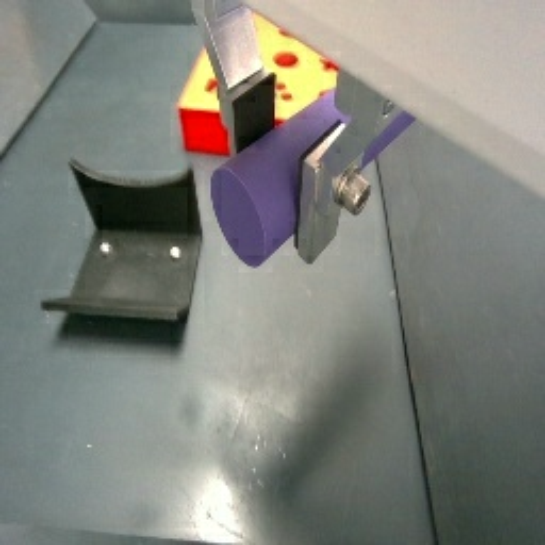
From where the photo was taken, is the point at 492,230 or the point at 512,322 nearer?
the point at 512,322

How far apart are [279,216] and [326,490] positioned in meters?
0.188

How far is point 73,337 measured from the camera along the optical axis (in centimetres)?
31.0

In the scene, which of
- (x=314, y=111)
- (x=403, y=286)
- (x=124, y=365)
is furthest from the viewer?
(x=403, y=286)

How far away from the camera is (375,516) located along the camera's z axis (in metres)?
0.241

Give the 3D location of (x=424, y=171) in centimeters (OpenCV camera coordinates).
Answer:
(17.1, -8.2, 35.7)

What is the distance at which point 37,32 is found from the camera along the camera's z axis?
529 mm

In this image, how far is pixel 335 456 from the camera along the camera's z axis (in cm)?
26.1

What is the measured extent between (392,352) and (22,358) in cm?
33.8

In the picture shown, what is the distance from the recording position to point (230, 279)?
343mm

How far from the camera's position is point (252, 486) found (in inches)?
9.86

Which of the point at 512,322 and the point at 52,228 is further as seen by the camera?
the point at 52,228

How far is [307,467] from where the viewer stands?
0.257m

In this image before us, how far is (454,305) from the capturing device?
10.86 inches

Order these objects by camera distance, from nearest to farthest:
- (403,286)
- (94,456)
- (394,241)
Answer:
(94,456), (403,286), (394,241)

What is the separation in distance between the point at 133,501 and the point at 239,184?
213 millimetres

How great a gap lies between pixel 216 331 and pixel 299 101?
24.1 centimetres

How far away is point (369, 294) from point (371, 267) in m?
0.028

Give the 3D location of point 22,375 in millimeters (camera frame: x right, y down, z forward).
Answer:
(-216, 69, 292)

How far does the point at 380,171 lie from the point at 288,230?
324mm

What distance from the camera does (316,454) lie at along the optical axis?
0.858ft

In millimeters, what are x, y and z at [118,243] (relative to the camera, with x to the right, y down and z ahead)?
(-160, -23, 356)

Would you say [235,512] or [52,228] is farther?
[52,228]
